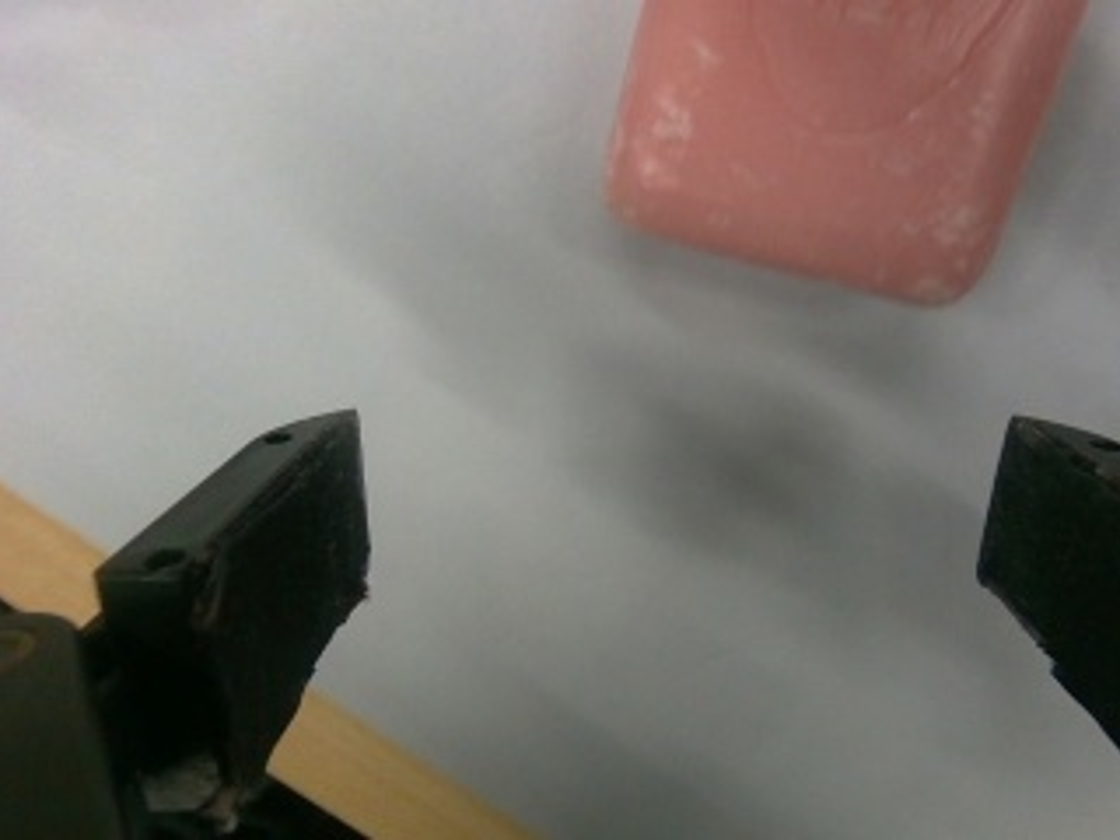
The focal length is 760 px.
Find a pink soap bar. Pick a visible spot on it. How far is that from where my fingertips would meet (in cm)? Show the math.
Where the fingertips would meet: pixel (657, 463), depth: about 11.2 cm
Pink soap bar: pixel (827, 127), depth: about 9.2 cm
Forward = object depth - fingertip depth = 9.2 - 11.2 = -2.0 cm
Right of the fingertips: about 1.9 cm
Down from the fingertips: about -4.2 cm
Straight-line distance = sqrt(forward^2 + right^2 + down^2) = sqrt((-2.0)^2 + 1.9^2 + (-4.2)^2) = 5.0 cm
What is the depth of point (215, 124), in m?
0.131
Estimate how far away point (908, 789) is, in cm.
14.9
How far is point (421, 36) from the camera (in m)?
0.123
